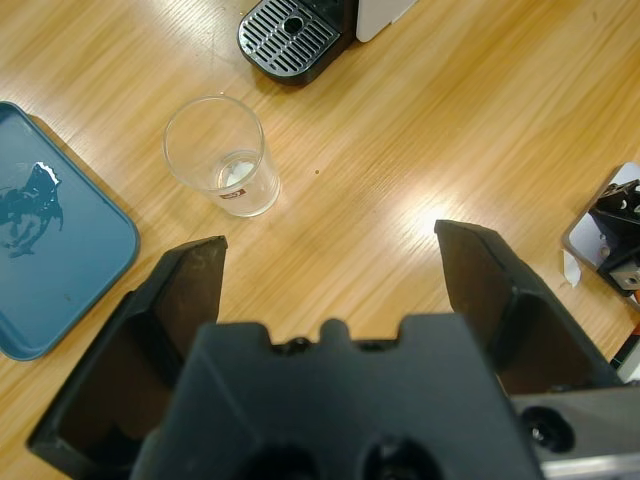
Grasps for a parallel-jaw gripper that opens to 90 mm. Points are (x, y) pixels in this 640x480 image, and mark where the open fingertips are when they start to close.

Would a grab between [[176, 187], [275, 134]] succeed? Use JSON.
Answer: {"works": true}

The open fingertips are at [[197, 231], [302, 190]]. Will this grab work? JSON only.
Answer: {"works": false, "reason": "slips"}

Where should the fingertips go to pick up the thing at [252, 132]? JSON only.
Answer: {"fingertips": [[174, 188], [268, 118]]}

